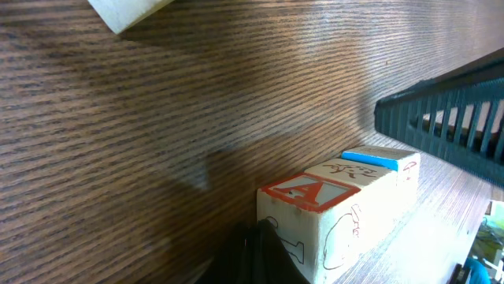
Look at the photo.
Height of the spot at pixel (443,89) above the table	4.2 cm
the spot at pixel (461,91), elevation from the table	4.7 cm
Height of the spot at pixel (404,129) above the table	2.6 cm
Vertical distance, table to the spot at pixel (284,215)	1.6 cm
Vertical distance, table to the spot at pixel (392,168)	2.8 cm
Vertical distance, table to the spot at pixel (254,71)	0.0 cm
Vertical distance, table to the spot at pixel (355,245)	3.1 cm
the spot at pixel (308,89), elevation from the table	0.0 cm
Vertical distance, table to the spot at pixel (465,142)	4.9 cm
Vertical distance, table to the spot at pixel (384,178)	3.0 cm
